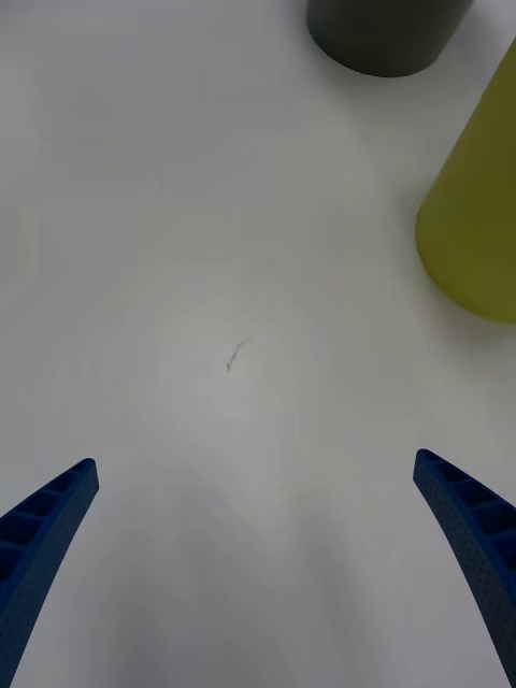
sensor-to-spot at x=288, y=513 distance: 11.6 inches
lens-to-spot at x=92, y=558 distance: 10.6 inches
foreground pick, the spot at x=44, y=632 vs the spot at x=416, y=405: The spot at x=44, y=632
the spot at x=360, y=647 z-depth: 10.8 inches
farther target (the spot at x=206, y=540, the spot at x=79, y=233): The spot at x=79, y=233
